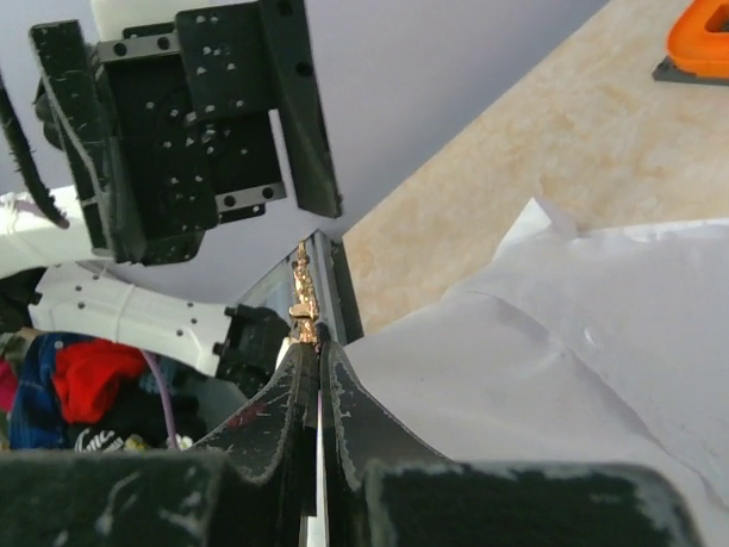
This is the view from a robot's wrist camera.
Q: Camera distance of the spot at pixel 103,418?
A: Roughly 73.8 centimeters
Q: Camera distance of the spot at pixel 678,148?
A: Roughly 47.1 centimeters
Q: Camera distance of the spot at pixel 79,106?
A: Roughly 20.3 centimeters
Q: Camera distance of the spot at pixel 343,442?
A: Roughly 7.7 centimeters
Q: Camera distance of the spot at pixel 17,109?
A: Roughly 65.1 centimeters
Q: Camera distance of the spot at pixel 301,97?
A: Roughly 21.8 centimeters
